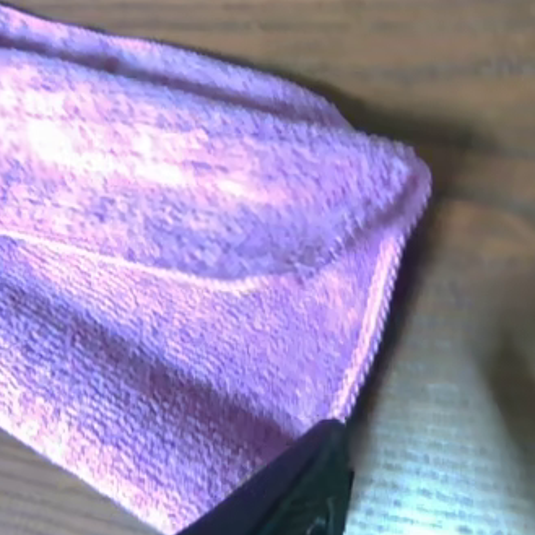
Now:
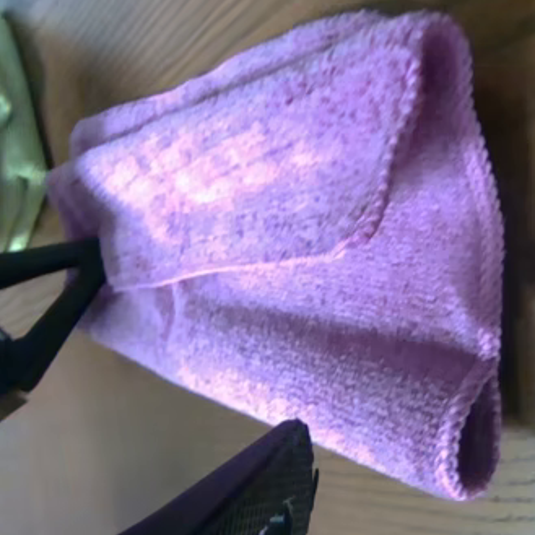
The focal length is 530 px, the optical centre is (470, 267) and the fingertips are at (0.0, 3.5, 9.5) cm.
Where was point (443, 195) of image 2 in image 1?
[334, 295]
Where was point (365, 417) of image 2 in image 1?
[178, 480]
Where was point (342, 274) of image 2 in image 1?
[191, 314]
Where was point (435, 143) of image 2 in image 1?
[357, 246]
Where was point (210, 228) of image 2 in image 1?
[52, 192]
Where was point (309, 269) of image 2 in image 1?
[153, 292]
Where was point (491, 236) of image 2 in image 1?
[365, 349]
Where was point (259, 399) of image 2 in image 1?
[31, 414]
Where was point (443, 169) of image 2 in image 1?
[346, 275]
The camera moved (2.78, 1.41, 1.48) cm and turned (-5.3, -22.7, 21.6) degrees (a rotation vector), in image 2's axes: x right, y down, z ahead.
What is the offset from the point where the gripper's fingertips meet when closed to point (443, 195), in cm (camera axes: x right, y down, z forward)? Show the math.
Match in image 1: (334, 295)
Lens distortion: small
Without the rotation = (334, 295) rotated by (5.3, 22.7, -21.6) degrees = (553, 254)
Disparity in x = 553 - 443 = 110 px
Pixels from centre = 553 - 470 = 83 px
Depth = (focal length × move right - pixels from centre × move ahead) / disparity = (530 × 2.78 - 83 × 1.48) / 110 = (1473.4 - 122.84) / 110 = 1350.56 / 110 = 12.3 cm
Right of the camera = (x - centre x) × depth / focal length = (443 - 470) × 12.3 / 530 = -0.6 cm
Down from the camera = (y - centre y) × depth / focal length = (195 - 267) × 12.3 / 530 = -1.7 cm
Offset = (right, down, depth) - fingertips = (-0.6, -1.7, 12.3) - (0.0, 3.5, 9.5) = (-0.6, -5.2, 2.8) cm
Is that point where the fingertips would close? no
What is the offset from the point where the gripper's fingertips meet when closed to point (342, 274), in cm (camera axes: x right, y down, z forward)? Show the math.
Match in image 1: (191, 314)
Lens distortion: small
Without the rotation = (191, 314) rotated by (5.3, 22.7, -21.6) degrees = (443, 314)
Disparity in x = 443 - 342 = 101 px
Pixels from centre = 443 - 470 = -27 px
Depth = (focal length × move right - pixels from centre × move ahead) / disparity = (530 × 2.78 - (-27) × 1.48) / 101 = (1473.4 - (-39.96)) / 101 = 1513.36 / 101 = 15.0 cm
Right of the camera = (x - centre x) × depth / focal length = (342 - 470) × 15.0 / 530 = -3.6 cm
Down from the camera = (y - centre y) × depth / focal length = (274 - 267) × 15.0 / 530 = 0.2 cm
Offset = (right, down, depth) - fingertips = (-3.6, 0.2, 15.0) - (0.0, 3.5, 9.5) = (-3.6, -3.3, 5.5) cm
Is that point where the fingertips would close? no
